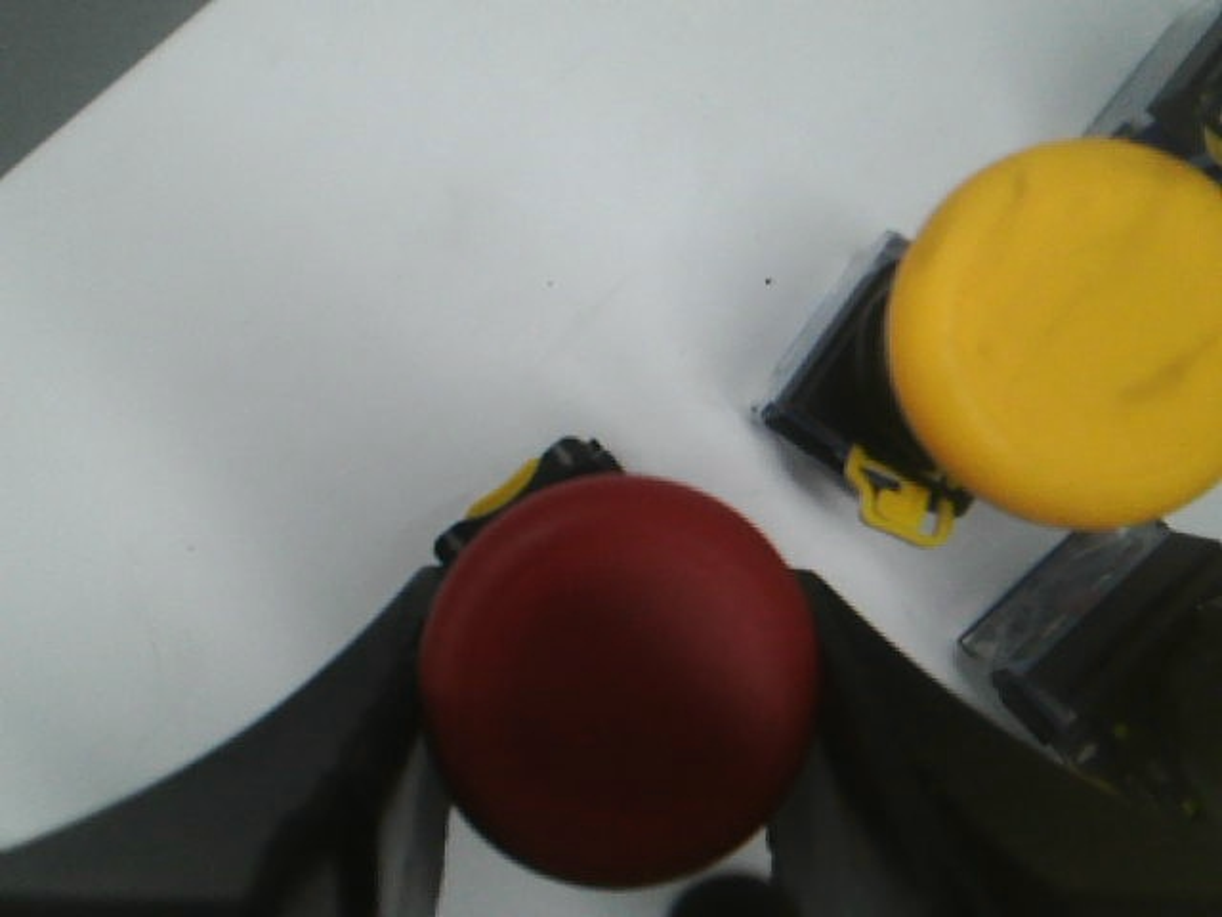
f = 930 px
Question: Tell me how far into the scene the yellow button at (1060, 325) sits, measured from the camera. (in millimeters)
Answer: 90 mm from the camera.

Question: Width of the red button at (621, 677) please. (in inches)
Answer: The red button at (621, 677): about 1.6 in.

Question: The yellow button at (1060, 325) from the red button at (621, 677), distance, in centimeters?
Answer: I'd say 5.4 cm.

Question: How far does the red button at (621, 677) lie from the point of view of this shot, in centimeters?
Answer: It's 9.1 cm away.

